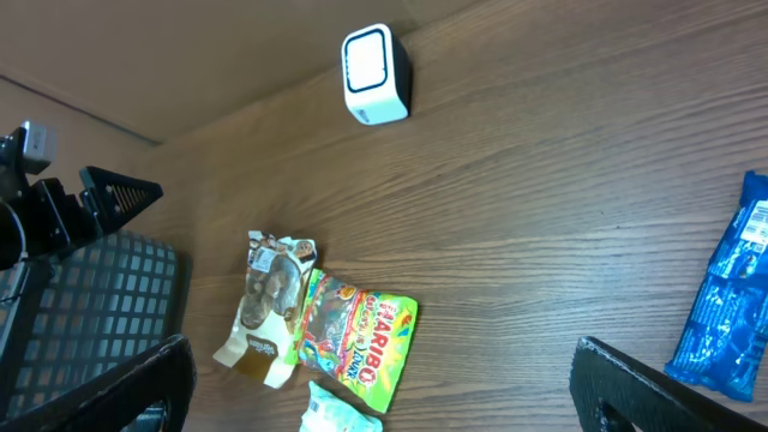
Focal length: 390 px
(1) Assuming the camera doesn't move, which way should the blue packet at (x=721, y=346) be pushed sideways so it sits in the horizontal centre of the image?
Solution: Left.
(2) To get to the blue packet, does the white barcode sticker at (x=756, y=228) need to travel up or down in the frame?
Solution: Down.
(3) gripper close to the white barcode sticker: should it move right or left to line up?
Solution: Right.
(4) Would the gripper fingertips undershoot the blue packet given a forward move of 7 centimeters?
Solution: Yes.
